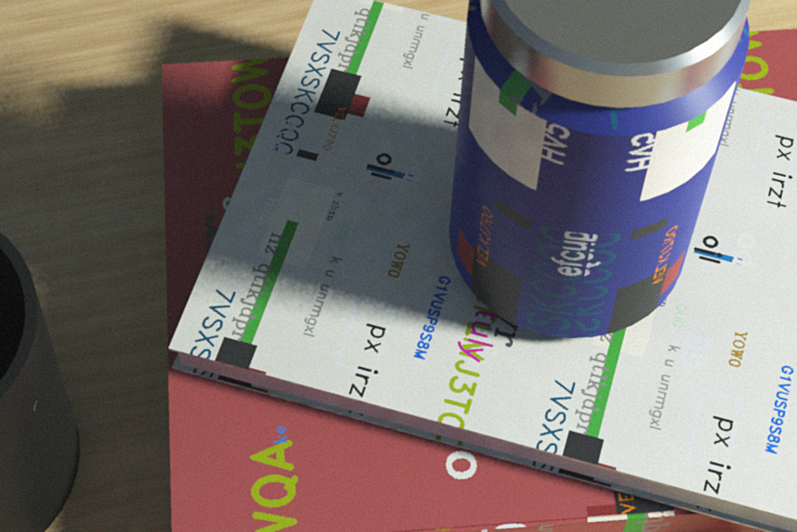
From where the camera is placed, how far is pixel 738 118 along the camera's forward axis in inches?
20.19

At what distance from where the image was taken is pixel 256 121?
52.3 centimetres

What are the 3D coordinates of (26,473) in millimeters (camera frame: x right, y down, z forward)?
(-96, 53, 449)

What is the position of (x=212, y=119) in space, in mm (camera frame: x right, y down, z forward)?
(-56, -44, 523)

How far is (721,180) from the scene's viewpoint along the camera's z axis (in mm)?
501

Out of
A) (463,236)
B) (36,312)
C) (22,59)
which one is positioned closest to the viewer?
(36,312)

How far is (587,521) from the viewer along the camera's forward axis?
0.46 metres

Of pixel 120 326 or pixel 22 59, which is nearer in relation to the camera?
pixel 120 326

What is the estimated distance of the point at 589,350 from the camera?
47.1 centimetres

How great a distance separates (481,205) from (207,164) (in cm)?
11.1

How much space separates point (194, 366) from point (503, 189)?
108mm

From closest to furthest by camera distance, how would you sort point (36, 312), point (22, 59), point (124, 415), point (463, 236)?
point (36, 312), point (463, 236), point (124, 415), point (22, 59)

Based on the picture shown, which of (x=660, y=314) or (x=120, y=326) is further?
(x=120, y=326)

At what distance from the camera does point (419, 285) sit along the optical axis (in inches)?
18.91

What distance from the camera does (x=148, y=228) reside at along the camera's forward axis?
532 mm

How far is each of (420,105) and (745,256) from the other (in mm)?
104

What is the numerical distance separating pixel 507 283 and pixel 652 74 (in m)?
0.10

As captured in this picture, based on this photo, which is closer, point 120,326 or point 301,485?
point 301,485

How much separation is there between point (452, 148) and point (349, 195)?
34 millimetres

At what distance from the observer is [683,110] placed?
0.39m

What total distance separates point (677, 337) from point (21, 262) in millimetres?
175

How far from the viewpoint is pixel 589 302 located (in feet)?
1.48

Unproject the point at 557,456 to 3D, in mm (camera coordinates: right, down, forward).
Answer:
(42, 50, 459)
